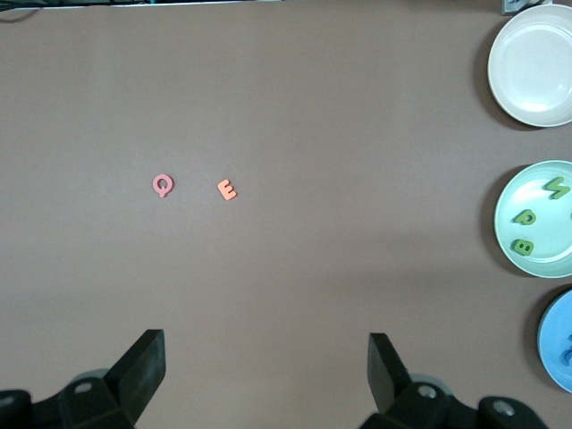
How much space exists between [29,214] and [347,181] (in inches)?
21.76

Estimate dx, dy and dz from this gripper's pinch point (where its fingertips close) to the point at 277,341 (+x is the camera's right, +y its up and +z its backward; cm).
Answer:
(-0.9, -15.4, -44.1)

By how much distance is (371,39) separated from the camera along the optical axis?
0.590 metres

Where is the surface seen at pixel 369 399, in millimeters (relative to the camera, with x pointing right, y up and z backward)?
(143, -319, -609)

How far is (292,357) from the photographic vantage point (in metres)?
0.606

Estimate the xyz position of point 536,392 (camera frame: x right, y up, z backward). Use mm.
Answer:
(440, -309, -610)

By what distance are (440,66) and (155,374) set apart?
0.639 m

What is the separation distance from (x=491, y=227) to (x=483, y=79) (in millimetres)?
257

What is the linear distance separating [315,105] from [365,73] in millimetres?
102

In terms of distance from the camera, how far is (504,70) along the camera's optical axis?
0.585m

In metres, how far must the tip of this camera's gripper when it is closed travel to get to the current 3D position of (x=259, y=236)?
0.438

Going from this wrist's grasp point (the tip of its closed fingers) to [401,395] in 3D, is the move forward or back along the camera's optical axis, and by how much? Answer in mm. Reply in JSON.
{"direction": "back", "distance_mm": 58}

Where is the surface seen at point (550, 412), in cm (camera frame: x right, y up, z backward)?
(46.3, -34.4, -61.1)

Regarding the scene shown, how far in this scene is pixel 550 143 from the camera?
0.597m

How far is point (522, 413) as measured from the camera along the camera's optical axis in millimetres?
94

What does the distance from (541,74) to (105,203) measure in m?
0.781

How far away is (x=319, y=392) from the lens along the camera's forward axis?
0.608 meters

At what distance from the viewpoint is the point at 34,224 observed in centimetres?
59.7

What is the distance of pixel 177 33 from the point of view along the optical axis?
587mm

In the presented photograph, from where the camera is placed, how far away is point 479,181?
1.963ft

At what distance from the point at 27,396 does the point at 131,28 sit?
2.117 ft

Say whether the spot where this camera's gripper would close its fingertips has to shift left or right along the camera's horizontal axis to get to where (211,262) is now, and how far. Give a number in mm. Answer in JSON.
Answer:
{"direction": "left", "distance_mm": 124}
